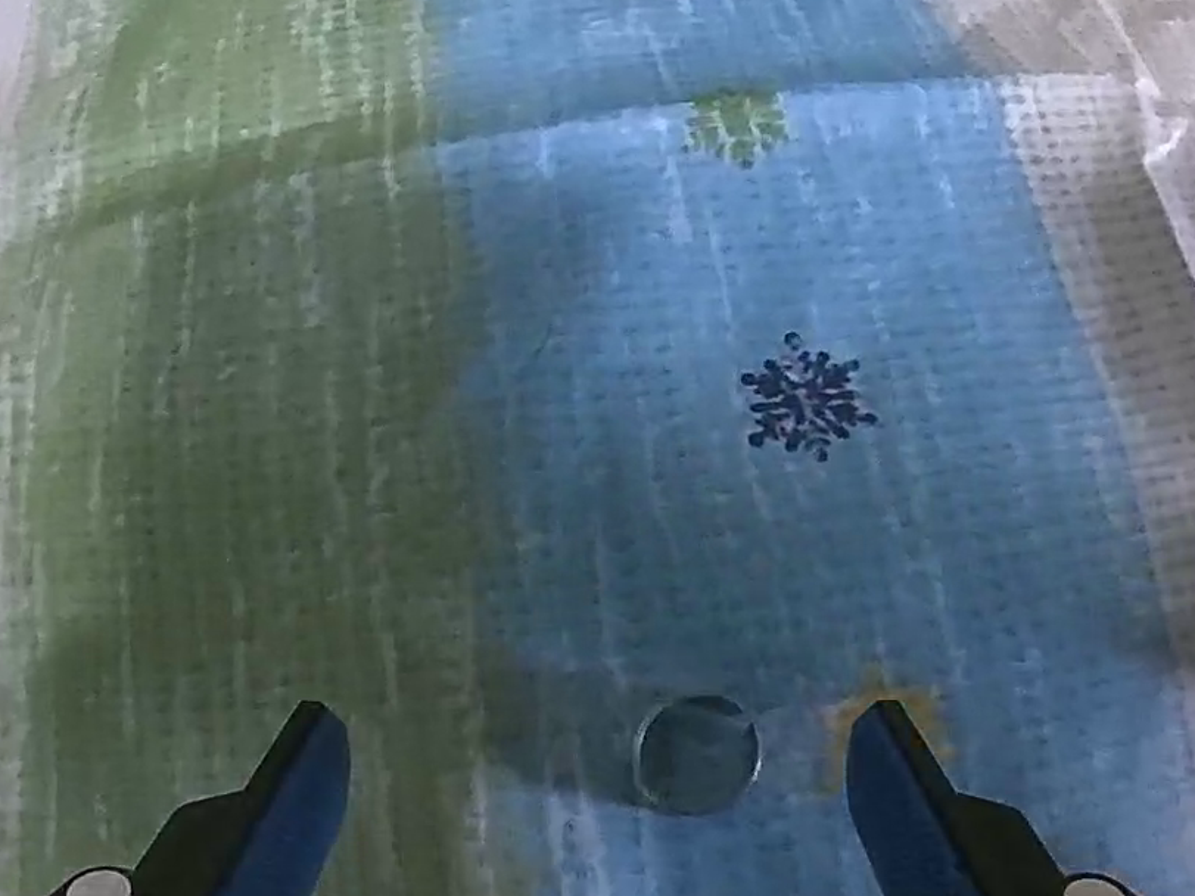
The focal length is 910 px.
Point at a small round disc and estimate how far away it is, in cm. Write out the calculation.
Position in the image: (696, 756)
Edge pixels: (631, 755), (761, 755)
Size in pixels = 761 - 631 = 130 px
Physical size ≈ 2.0 cm
Depth = focal length × physical size / size in pixels = 910 × 2.0 / 130 = 14.0 cm
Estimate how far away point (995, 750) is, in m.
0.131
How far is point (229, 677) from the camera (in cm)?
13.2
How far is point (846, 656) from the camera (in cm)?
13.7
